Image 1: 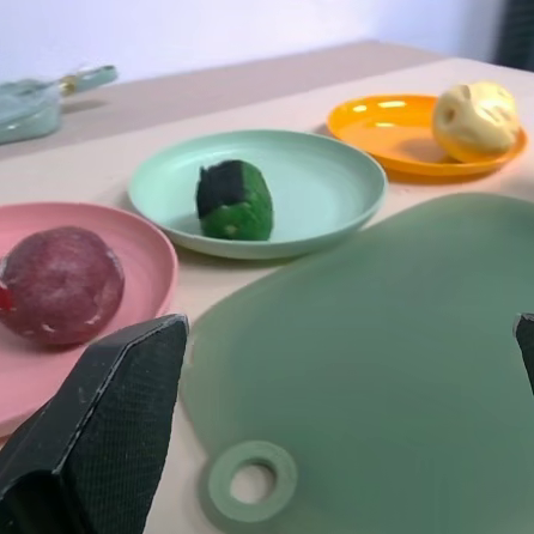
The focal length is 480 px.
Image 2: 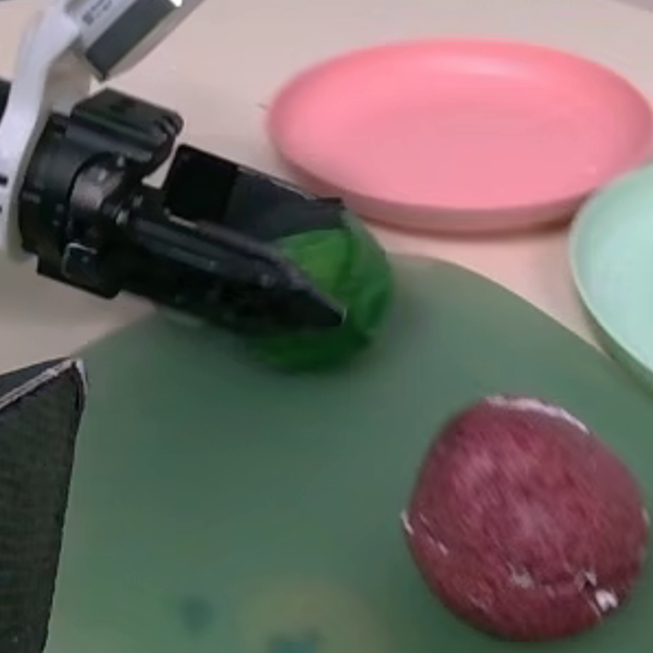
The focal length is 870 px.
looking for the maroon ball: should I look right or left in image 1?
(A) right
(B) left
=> B
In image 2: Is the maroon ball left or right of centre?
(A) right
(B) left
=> A
